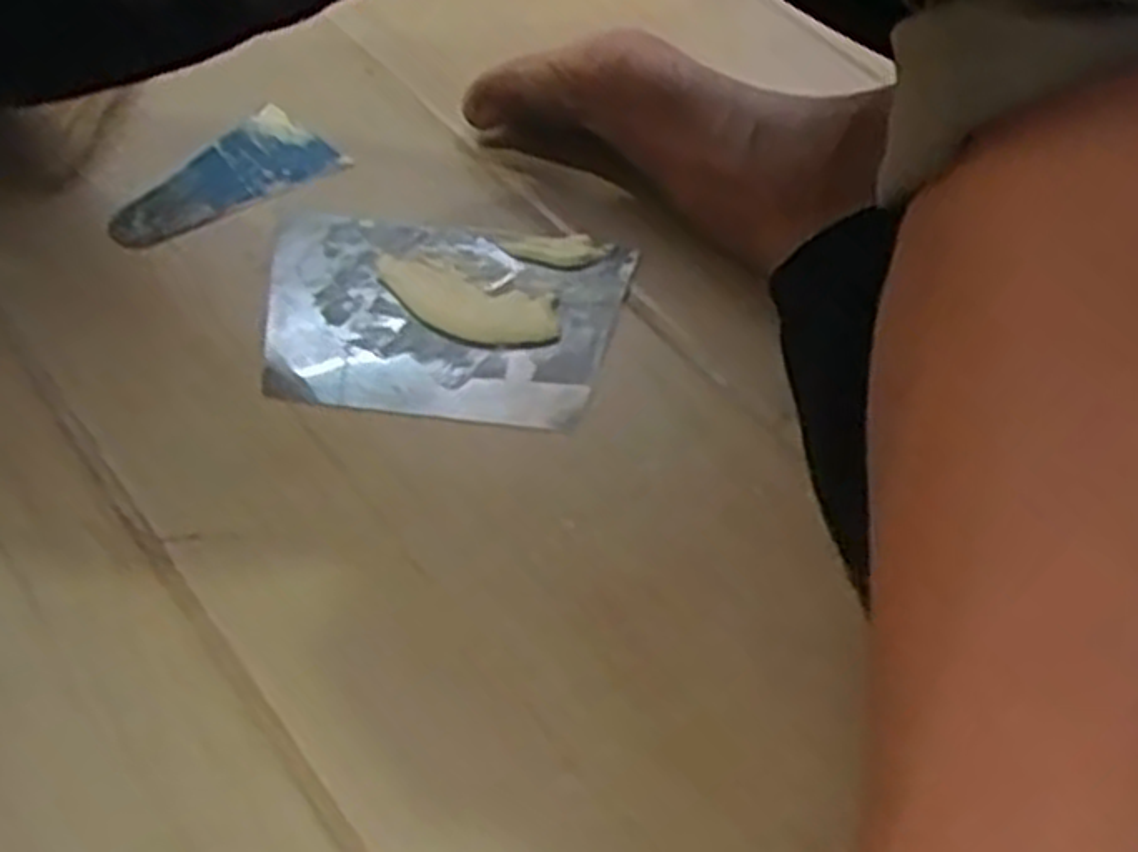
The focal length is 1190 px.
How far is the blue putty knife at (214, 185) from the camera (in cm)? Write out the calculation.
Opposite edges: (108, 235), (330, 144)
Real size across the view ~ 9.8 cm
Size in pixels = sqrt((330 - 108)**2 + (235 - 144)**2) = 240 px
Distance = focal length * real size / size in pixels = 1190 * 9.8 / 240 = 48.6 cm
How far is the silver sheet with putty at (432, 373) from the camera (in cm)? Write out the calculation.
Opposite edges: (267, 297), (611, 336)
Real size across the view ~ 13.2 cm
Size in pixels = sqrt((611 - 267)**2 + (336 - 297)**2) = 346 px
Distance = focal length * real size / size in pixels = 1190 * 13.2 / 346 = 45.4 cm
